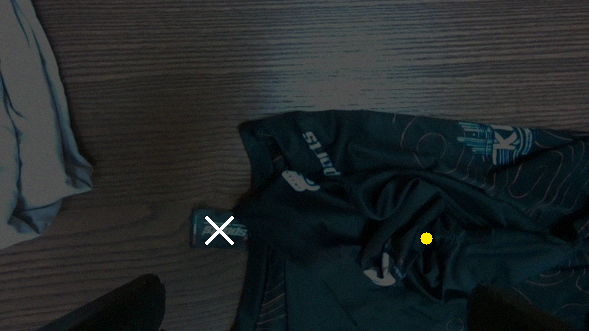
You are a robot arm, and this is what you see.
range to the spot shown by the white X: 244mm
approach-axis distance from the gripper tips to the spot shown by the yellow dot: 144mm
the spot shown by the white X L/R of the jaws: left
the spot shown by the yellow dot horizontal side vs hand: right
